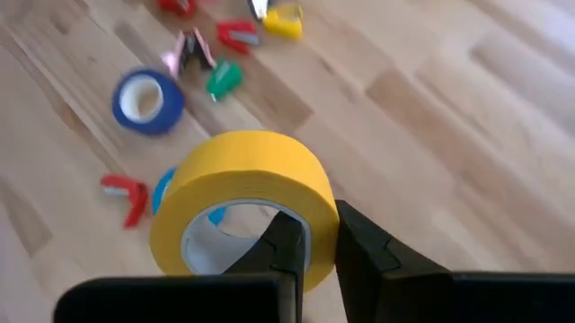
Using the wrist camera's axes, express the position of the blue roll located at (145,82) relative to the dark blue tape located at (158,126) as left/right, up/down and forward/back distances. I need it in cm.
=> left by 1.5, then up by 4.3, then forward by 0.4
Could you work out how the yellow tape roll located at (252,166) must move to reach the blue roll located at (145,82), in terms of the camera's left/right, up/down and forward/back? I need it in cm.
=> left by 13.2, then up by 7.8, then forward by 20.0
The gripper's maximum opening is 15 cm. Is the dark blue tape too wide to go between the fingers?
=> No.
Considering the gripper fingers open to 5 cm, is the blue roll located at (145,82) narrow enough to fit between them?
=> No.
